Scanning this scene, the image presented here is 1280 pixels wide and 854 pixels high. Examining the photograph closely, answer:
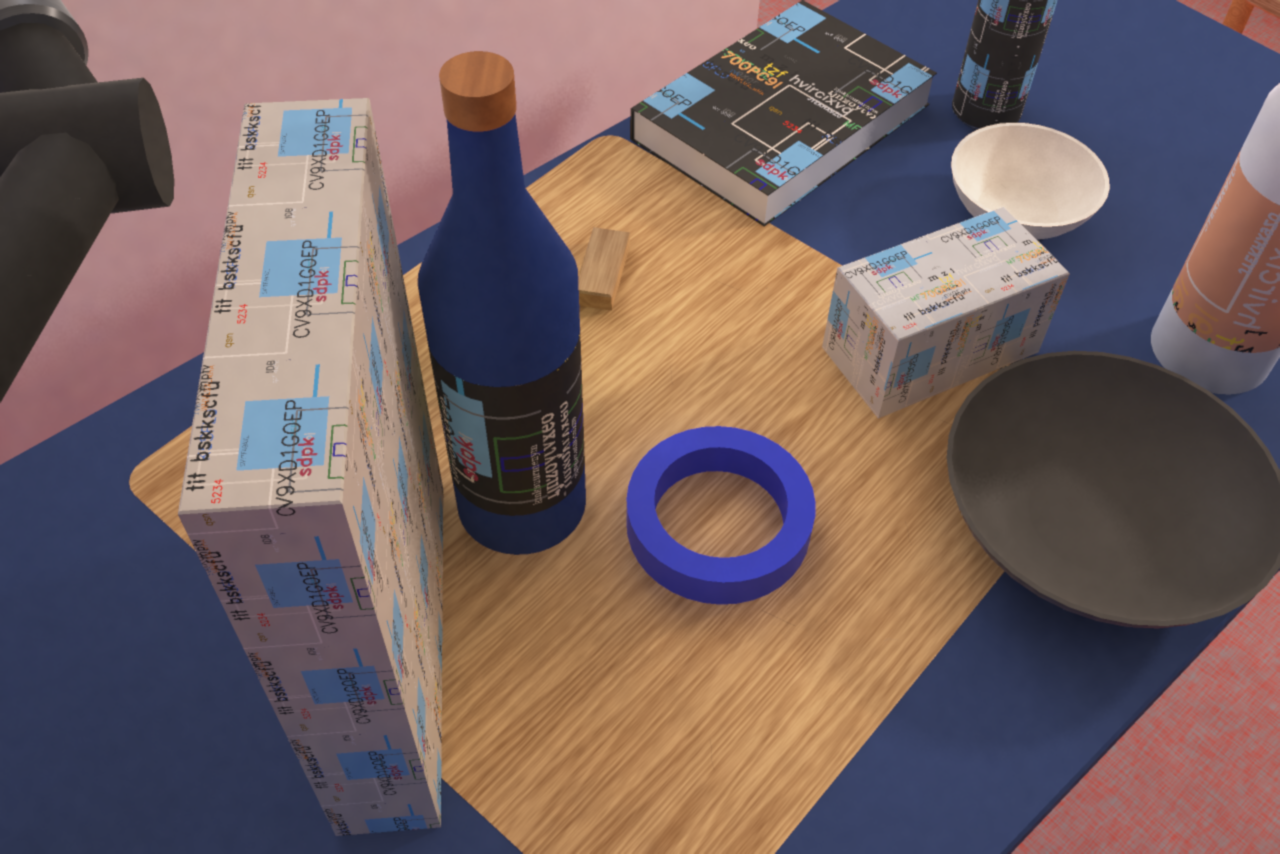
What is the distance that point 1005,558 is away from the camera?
0.703 metres

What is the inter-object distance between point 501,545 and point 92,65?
1.778 feet

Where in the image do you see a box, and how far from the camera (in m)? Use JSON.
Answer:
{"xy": [941, 310], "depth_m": 0.742}

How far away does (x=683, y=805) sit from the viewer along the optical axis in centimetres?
63.2

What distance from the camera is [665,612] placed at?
699 millimetres

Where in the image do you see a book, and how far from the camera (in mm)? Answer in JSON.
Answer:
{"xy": [781, 110], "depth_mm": 923}

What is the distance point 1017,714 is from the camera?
0.665 m

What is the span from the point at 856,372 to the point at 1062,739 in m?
0.252

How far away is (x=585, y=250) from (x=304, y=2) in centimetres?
38.4

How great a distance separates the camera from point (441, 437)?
77.2cm

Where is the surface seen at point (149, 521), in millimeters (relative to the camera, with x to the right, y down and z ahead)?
(-284, 55, 732)

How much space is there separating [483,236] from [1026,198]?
503 millimetres

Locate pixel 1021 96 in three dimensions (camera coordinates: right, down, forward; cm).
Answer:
(28.2, -24.5, 93.4)

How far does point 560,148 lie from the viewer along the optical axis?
1.402m

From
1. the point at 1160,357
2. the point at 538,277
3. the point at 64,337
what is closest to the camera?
the point at 538,277

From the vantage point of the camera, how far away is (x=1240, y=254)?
0.725m

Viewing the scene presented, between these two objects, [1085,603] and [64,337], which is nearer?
[1085,603]

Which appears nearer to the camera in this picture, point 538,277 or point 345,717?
point 345,717

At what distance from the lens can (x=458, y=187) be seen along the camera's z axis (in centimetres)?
54.0
